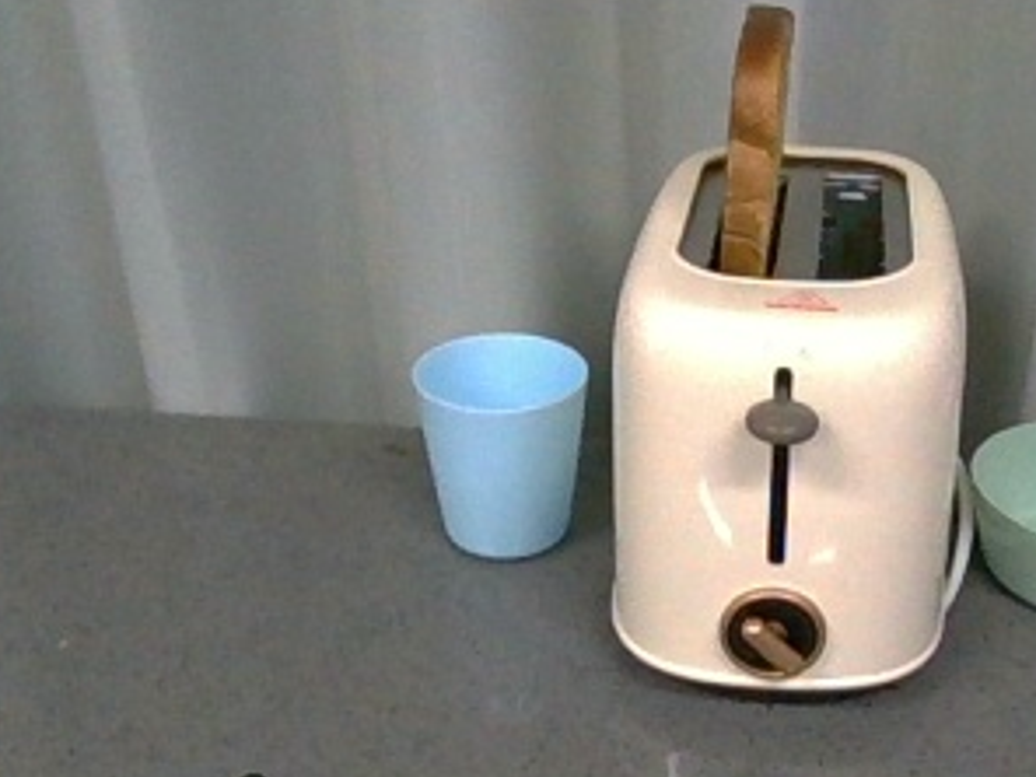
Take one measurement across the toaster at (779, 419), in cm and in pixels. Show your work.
True span ≈ 12.3 cm
Edge pixels: (614, 419), (957, 419)
Apparent span = 957 - 614 = 343 px
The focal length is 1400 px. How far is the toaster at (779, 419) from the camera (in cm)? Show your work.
Distance = focal length · true span / apparent span = 1400 · 12.3 / 343 = 50.2 cm
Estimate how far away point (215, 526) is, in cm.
66.5
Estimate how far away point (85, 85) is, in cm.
66.1
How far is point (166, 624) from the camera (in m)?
0.59
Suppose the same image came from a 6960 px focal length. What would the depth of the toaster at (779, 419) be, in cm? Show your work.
Distance = focal length · true span / apparent span = 6960 · 12.3 / 343 = 249.6 cm
